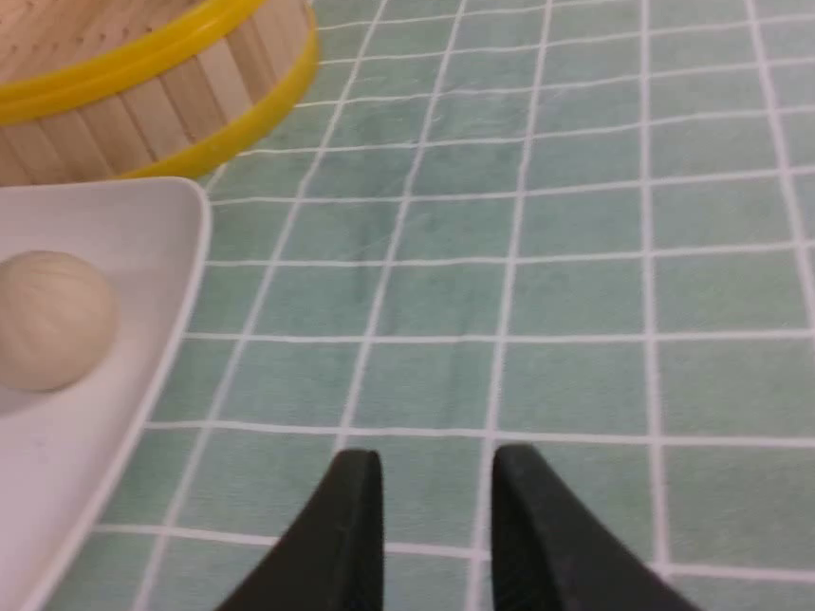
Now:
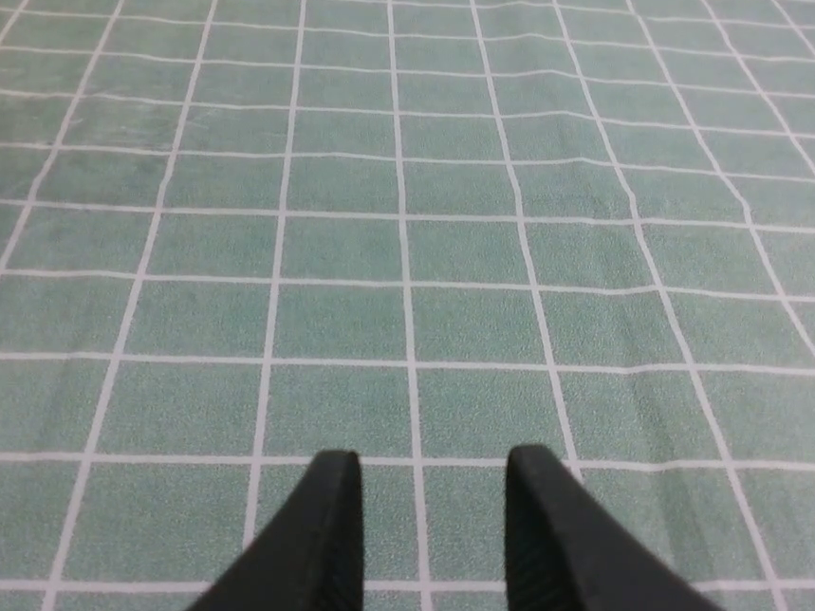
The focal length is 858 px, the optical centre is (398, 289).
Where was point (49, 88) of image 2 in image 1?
[410, 91]
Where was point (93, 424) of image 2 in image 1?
[490, 403]
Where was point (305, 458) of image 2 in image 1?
[709, 439]
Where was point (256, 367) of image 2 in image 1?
[640, 344]
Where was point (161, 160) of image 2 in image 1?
[518, 146]
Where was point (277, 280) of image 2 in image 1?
[650, 252]
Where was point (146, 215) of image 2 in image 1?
[510, 200]
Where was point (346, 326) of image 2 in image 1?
[736, 297]
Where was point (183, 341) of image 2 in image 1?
[565, 319]
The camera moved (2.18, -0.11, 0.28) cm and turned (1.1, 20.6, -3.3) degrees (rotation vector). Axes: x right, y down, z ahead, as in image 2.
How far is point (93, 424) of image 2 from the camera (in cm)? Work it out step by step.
In image 1: (490, 403)
Lens distortion: small
With the camera's turn undone = (490, 403) rotated by (-1.1, -20.6, 3.3) degrees = (169, 420)
Shift in x = 169 - 93 = 76 px
Pixels from centre = 169 - 398 = -229 px
Depth = (focal length * move right - pixels from centre * move ahead) / shift = (858 * 2.18 - (-229) * 0.28) / 76 = (1870.44 - (-64.12)) / 76 = 1934.56 / 76 = 25.5 cm
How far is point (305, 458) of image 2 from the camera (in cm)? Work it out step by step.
In image 1: (709, 439)
Lens distortion: small
With the camera's turn undone = (709, 439) rotated by (-1.1, -20.6, 3.3) degrees = (380, 455)
Shift in x = 380 - 305 = 75 px
Pixels from centre = 380 - 398 = -18 px
Depth = (focal length * move right - pixels from centre * move ahead) / shift = (858 * 2.18 - (-18) * 0.28) / 75 = (1870.44 - (-5.04)) / 75 = 1875.48 / 75 = 25.0 cm
